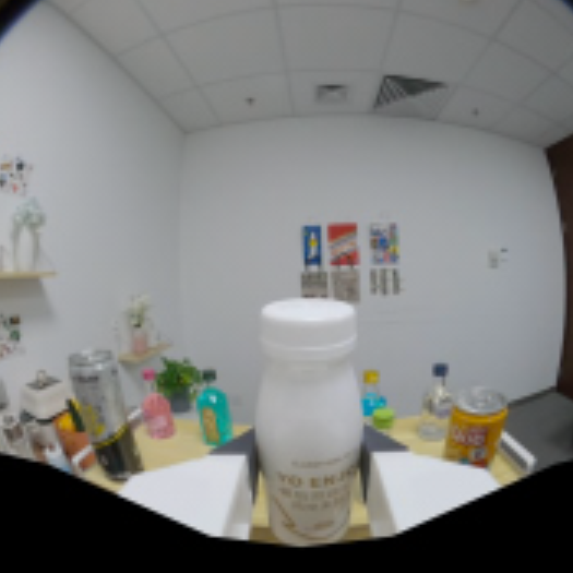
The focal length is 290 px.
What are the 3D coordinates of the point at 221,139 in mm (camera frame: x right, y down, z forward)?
(-547, -1201, 2075)

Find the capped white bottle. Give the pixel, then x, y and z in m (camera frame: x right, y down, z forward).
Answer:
[309, 420], at (0.007, 0.045, 0.088)

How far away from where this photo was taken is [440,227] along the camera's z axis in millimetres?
1917

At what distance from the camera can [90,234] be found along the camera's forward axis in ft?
3.661

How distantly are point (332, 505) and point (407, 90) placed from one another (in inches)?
87.56

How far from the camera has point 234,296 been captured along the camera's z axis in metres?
2.088

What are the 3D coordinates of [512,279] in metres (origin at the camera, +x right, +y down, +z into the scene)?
(1.896, -0.063, 1.855)

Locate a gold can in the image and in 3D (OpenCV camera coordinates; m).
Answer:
[476, 427], at (0.150, 0.113, 0.170)

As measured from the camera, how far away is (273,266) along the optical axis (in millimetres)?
2053

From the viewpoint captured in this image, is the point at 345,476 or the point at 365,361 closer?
the point at 345,476

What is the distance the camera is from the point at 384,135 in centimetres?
194.1

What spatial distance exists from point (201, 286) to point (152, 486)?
84.15 inches

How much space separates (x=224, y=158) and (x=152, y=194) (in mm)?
681

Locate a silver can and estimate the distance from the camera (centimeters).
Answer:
[96, 388], 20.8 centimeters

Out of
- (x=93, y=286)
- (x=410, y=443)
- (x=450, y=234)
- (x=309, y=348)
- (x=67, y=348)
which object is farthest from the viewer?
(x=450, y=234)

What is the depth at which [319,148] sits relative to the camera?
199.8 cm

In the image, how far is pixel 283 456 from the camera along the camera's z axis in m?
0.091

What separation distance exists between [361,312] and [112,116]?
2.075 metres

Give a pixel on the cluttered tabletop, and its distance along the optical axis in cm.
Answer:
(414,437), 29.6 cm

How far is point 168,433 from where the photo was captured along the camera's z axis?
12.93 inches

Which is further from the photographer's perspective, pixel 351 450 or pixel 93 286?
pixel 93 286
